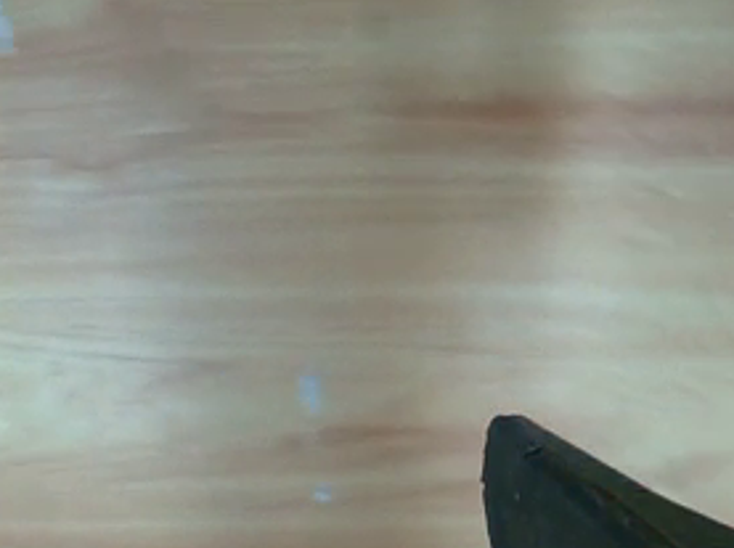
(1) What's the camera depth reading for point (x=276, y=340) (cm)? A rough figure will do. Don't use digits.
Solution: Thirty centimetres
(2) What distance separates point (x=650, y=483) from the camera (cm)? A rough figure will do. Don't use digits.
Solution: Thirty centimetres
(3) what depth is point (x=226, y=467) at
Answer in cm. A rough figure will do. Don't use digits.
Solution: Thirty-one centimetres
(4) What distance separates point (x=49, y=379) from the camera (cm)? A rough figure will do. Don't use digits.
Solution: Thirty-one centimetres
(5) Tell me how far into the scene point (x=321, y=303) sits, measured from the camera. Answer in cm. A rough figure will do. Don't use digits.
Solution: Twenty-nine centimetres
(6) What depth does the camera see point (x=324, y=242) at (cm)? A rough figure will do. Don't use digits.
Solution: Twenty-nine centimetres
